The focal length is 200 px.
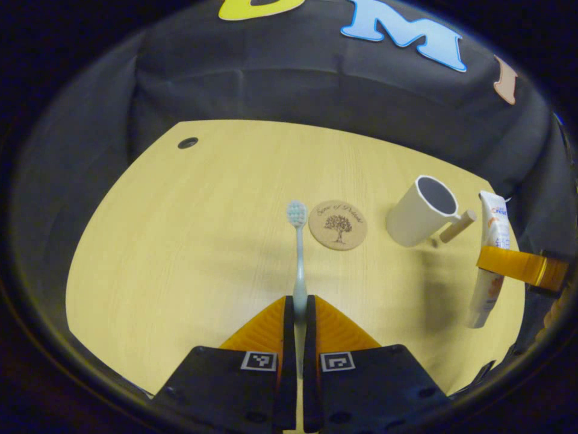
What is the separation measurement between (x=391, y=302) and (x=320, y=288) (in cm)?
9.8

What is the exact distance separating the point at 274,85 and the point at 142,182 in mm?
396

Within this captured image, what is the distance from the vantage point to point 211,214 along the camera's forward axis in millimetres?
242

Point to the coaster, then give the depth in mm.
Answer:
[338,225], 252 mm

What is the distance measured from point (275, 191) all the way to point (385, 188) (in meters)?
0.19

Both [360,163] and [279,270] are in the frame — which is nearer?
[279,270]

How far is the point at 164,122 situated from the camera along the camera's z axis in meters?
0.47

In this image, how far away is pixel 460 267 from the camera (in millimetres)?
219

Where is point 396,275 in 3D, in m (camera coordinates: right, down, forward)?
(0.142, 0.089, 0.214)

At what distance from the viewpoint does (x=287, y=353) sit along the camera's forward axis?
0.07m

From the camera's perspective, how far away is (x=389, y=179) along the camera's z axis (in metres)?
0.32

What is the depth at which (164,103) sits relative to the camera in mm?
410

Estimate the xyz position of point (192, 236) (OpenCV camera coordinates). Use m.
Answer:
(-0.122, 0.028, 0.220)

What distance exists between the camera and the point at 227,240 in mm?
222

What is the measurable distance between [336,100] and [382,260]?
43.0cm

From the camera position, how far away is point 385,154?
0.38 metres

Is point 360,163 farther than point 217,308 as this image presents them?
Yes

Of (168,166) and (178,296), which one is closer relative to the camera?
(178,296)
